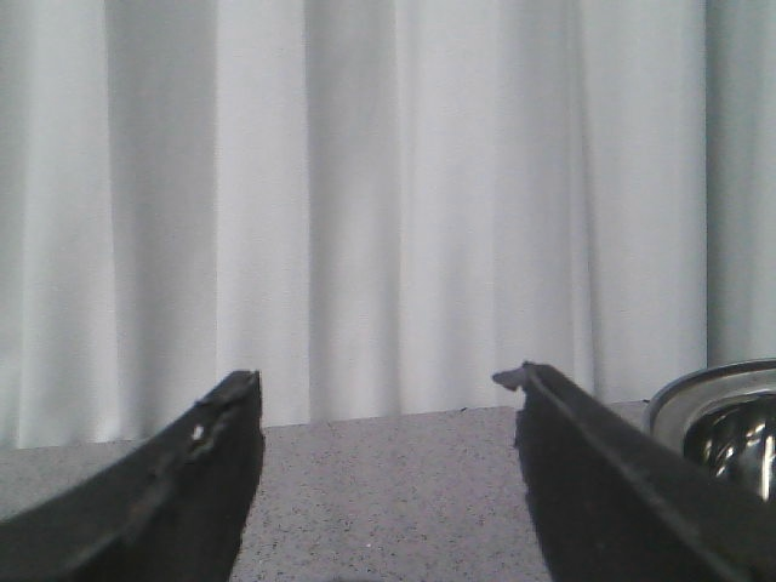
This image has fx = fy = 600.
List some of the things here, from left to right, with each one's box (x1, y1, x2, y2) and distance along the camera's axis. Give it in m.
- white curtain: [0, 0, 776, 446]; 0.608 m
- shiny metal bowl: [645, 359, 776, 501]; 0.333 m

